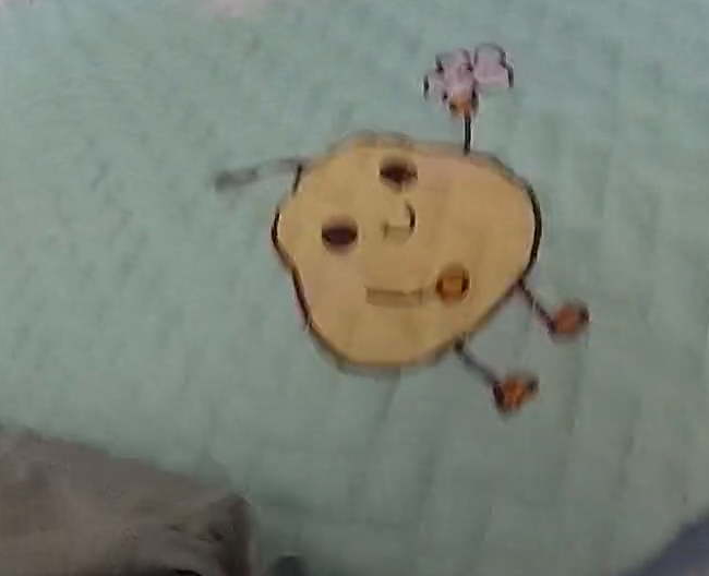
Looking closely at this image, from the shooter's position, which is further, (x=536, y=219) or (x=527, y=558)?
(x=536, y=219)

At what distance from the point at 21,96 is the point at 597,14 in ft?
0.931

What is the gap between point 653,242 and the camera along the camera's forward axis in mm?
206

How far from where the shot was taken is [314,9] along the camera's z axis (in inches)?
13.51

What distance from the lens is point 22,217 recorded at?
1.023ft

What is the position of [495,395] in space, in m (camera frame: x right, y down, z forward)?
(0.034, 0.025, 0.192)

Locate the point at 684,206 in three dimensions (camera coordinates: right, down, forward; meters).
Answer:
(0.091, -0.024, 0.211)

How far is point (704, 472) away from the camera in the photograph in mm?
168

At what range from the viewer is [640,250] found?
206mm

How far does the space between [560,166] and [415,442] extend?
0.096 meters

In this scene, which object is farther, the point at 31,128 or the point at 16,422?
the point at 31,128

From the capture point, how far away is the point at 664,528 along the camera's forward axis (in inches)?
6.44

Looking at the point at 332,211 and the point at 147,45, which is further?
the point at 147,45

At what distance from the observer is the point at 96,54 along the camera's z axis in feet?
1.284

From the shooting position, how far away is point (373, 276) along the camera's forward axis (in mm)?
227

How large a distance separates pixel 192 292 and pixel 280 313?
0.034 m

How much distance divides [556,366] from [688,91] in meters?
0.110

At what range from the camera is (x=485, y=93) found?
0.266 metres

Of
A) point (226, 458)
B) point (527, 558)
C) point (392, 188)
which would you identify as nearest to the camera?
point (527, 558)

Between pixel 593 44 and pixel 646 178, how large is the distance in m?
0.069

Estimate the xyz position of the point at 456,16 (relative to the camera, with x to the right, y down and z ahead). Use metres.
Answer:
(0.041, -0.105, 0.303)

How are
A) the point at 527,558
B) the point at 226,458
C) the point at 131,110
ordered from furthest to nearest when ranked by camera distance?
the point at 131,110
the point at 226,458
the point at 527,558

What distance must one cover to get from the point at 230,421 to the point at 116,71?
22.6 centimetres
